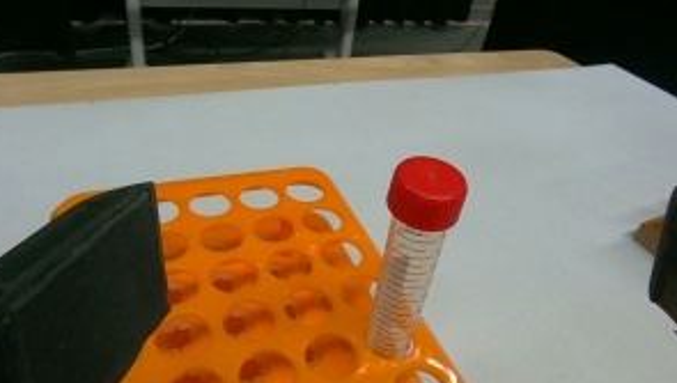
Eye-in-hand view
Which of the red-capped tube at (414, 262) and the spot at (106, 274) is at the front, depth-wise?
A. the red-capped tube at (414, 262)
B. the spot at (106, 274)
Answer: B
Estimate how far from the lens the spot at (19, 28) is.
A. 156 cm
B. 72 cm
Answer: A
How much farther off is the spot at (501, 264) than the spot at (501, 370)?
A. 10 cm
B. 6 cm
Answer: B
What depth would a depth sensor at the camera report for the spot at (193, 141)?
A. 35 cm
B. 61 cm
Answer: A
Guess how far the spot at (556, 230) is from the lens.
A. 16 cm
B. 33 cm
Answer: B
